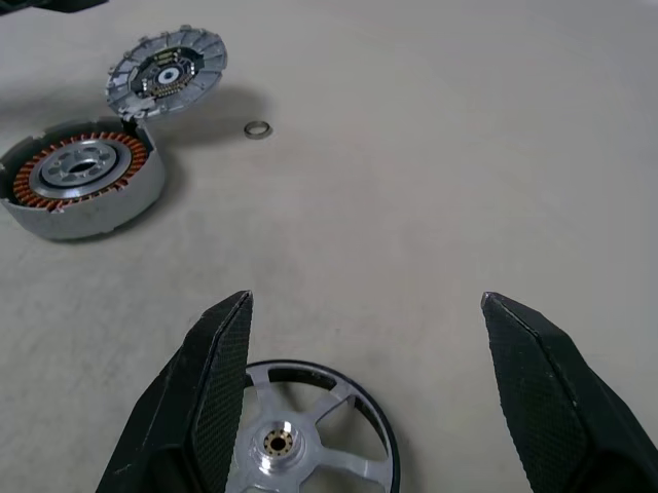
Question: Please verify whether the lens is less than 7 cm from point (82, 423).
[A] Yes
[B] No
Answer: B

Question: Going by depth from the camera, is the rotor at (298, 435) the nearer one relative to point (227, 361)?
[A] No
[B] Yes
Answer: A

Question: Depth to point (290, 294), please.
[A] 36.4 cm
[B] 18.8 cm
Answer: B

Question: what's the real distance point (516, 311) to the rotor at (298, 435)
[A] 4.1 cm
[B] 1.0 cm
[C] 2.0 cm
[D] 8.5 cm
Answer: D

